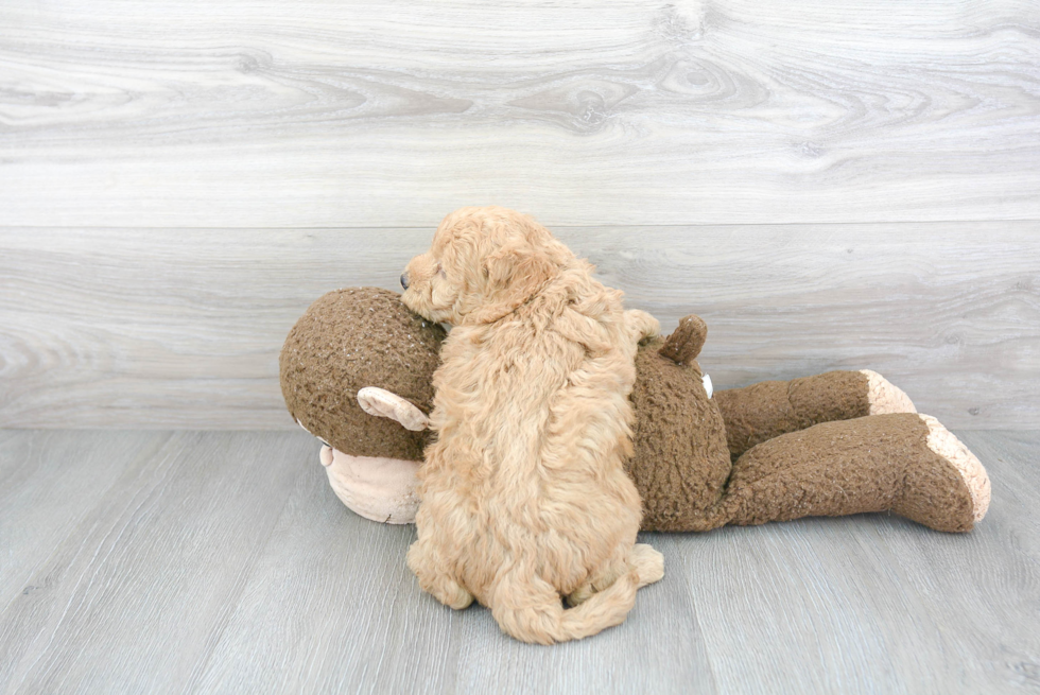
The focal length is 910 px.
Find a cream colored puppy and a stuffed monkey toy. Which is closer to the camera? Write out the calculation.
Cream colored puppy: pixel (529, 433), depth ≈ 62.1 cm
Stuffed monkey toy: pixel (672, 431), depth ≈ 71.6 cm
Depths: 62.1 < 71.6
Closer: cream colored puppy
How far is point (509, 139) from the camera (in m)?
0.82
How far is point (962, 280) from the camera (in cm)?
85.8
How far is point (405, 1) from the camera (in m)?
0.80
